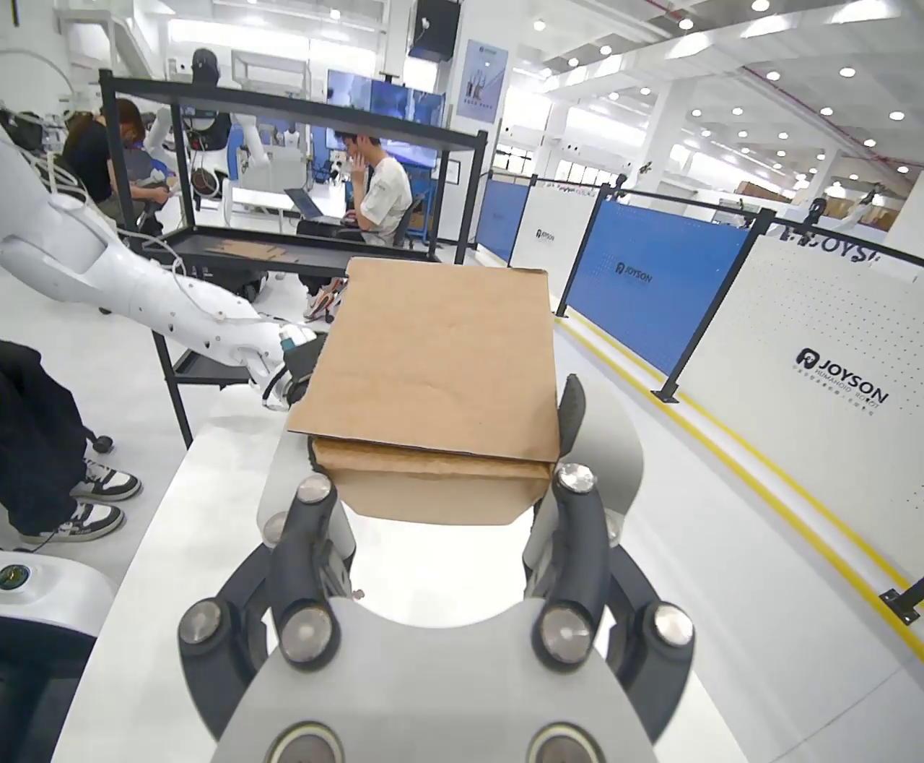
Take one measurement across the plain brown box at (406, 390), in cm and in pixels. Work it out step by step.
True size ≈ 7.2 cm
Edge pixels: (310, 384), (556, 401)
Apparent size = √((556 - 310)² + (401 - 384)²) = 247 px
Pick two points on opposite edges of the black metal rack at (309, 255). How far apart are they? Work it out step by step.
True size ≈ 38.4 cm
Edge pixels: (268, 270), (294, 99)
Apparent size = √((294 - 268)² + (270 - 99)²) = 173 px
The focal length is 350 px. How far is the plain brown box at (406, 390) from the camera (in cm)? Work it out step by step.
Distance from the camera = focal length · true size / apparent size = 350 · 7.2 / 247 = 10.2 cm
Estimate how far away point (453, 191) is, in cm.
363.1
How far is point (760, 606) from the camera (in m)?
1.088
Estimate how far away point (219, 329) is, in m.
0.452
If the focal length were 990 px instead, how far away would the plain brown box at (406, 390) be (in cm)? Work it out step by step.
Distance from the camera = focal length · true size / apparent size = 990 · 7.2 / 247 = 28.9 cm
